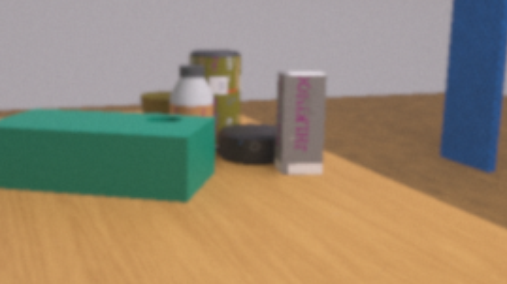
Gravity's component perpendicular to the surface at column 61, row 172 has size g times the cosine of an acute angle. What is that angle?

Approx. 90 deg

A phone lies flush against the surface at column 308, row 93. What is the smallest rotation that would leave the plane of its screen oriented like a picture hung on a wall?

Approx. 0 deg

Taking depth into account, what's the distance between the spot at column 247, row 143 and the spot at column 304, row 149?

Approx. 6.9 cm

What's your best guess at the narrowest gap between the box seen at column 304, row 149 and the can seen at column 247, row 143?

Approx. 1.0 cm

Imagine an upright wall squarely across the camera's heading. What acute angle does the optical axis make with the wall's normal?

Approx. 12 deg

